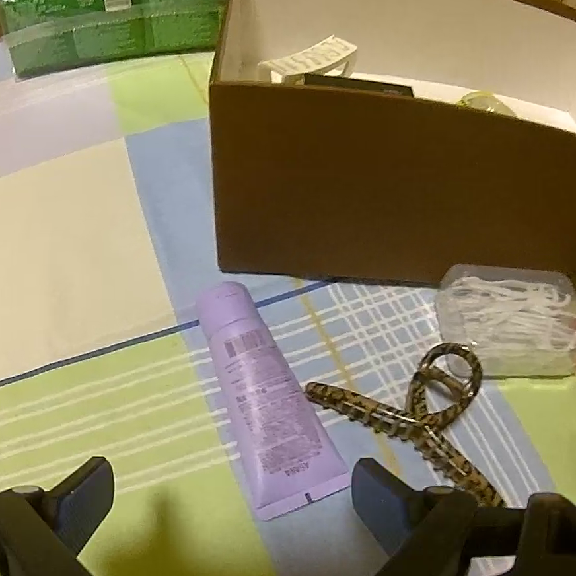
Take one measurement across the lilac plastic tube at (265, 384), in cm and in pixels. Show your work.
True size ≈ 11.3 cm
Endpoints: (231, 282), (306, 505)
Size in pixels = √((306 − 231)² + (505 − 282)²) = 235 px
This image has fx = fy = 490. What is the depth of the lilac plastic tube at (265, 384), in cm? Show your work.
Depth = focal length × true size ÷ size in pixels = 490 × 11.3 ÷ 235 = 23.6 cm
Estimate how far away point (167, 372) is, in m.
0.247
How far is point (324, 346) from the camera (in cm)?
25.6
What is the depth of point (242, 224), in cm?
24.0
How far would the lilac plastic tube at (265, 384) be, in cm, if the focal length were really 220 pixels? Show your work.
Depth = focal length × true size ÷ size in pixels = 220 × 11.3 ÷ 235 = 10.6 cm
